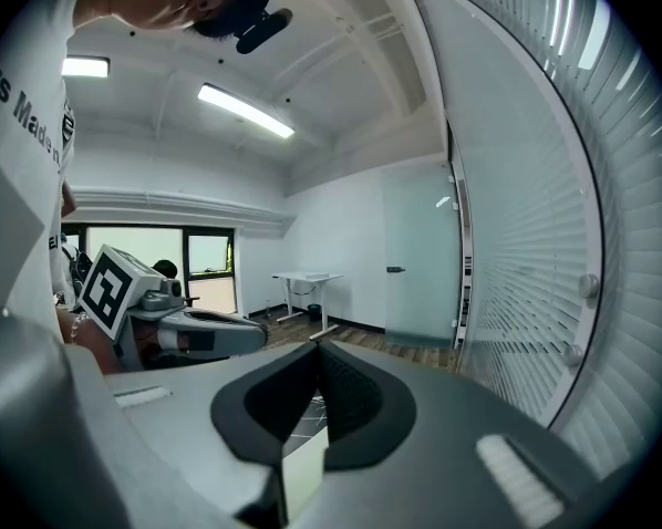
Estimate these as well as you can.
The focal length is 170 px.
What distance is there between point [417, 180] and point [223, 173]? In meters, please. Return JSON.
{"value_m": 2.93}
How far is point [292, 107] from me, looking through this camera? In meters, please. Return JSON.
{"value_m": 1.79}
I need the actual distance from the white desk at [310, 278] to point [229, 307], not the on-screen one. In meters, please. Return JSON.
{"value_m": 2.00}
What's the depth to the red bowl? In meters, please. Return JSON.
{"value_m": null}
